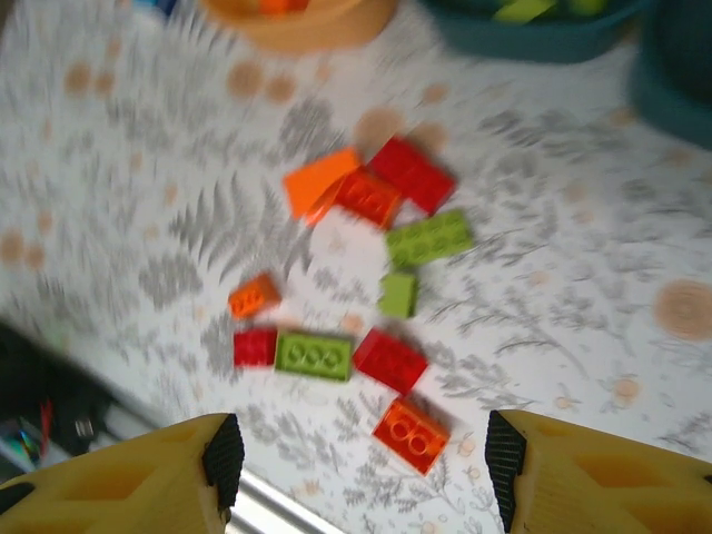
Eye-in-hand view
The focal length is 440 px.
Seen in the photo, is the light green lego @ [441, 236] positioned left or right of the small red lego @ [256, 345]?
right
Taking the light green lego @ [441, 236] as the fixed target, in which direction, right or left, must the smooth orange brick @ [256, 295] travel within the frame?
right
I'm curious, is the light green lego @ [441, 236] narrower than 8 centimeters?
yes
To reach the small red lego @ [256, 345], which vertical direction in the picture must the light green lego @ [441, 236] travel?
down
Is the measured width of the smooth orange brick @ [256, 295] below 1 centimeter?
no
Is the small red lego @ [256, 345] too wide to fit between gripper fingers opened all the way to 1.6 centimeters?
yes
